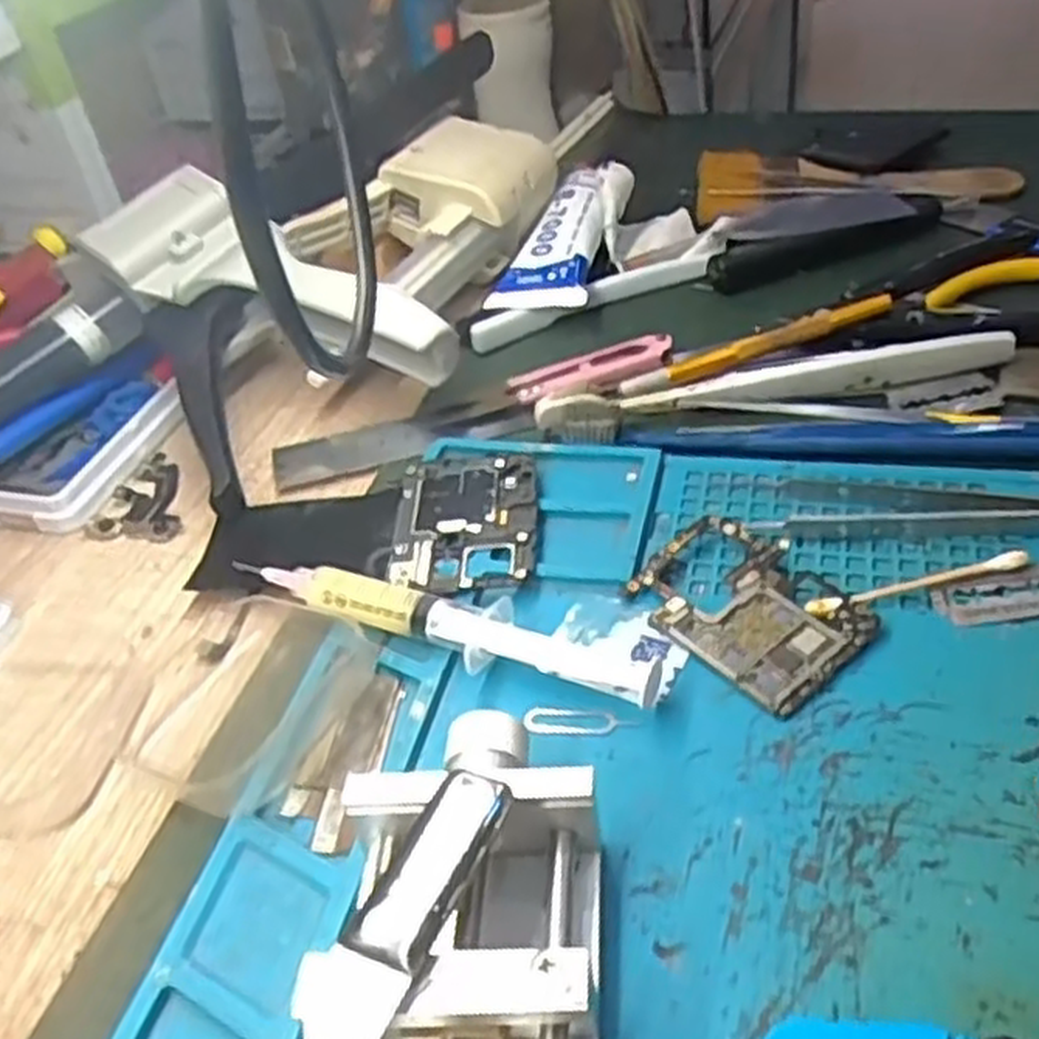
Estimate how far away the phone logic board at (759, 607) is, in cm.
29.8
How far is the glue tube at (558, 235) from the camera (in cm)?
47.3
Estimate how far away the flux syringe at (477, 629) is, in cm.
29.4
